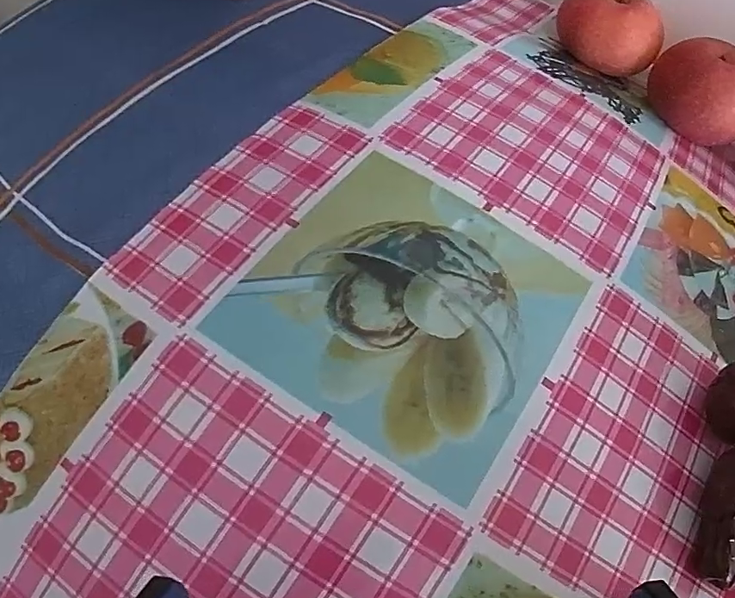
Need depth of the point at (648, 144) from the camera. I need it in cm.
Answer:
27.7 centimeters
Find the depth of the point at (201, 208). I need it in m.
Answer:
0.213 meters
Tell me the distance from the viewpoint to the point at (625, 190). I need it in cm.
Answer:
24.7 centimeters
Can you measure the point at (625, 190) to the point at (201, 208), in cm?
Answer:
20.2 centimeters
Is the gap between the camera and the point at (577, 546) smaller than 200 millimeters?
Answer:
yes
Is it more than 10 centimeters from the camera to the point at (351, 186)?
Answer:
yes
